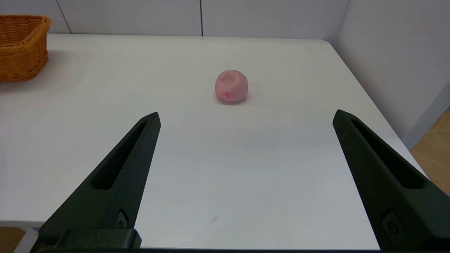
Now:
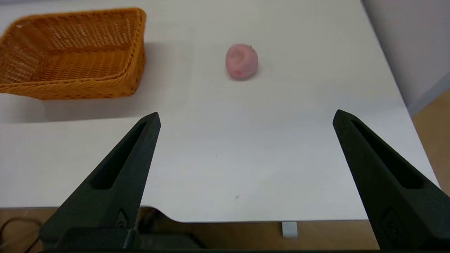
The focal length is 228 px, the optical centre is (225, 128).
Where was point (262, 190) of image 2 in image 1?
[244, 210]
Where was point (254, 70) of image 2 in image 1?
[244, 94]
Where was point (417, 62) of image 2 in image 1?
[403, 96]
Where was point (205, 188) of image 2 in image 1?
[172, 203]
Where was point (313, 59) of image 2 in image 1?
[302, 95]
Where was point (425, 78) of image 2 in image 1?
[415, 108]
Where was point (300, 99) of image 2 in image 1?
[290, 124]
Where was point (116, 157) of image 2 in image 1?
on the gripper
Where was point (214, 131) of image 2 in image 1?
[194, 145]
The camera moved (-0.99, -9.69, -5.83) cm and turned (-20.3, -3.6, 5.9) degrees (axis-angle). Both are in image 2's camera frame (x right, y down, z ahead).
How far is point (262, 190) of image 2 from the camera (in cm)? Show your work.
Match in image 1: (244, 210)
Lens distortion: small
With the camera's turn undone = (244, 210) rotated by (20.3, 3.6, -5.9) degrees = (261, 123)
Parallax in y = 123 - 190 = -67 px
Pixels from centre = 123 - 128 = -5 px
Depth = (focal length * move down - pixels from centre * move ahead) / parallax = (228 * (-9.69) - (-5) * (-5.83)) / (-67) = (-2209.32 - 29.15) / (-67) = -2238.47 / (-67) = 33.4 cm
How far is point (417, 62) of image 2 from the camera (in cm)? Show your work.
Match in image 1: (403, 96)
Lens distortion: small
With the camera's turn undone = (403, 96) rotated by (20.3, 3.6, -5.9) degrees = (447, -24)
Parallax in y = -24 - 62 = -86 px
Pixels from centre = -24 - 128 = -152 px
Depth = (focal length * move down - pixels from centre * move ahead) / parallax = (228 * (-9.69) - (-152) * (-5.83)) / (-86) = (-2209.32 - 886.16) / (-86) = -3095.48 / (-86) = 36.0 cm
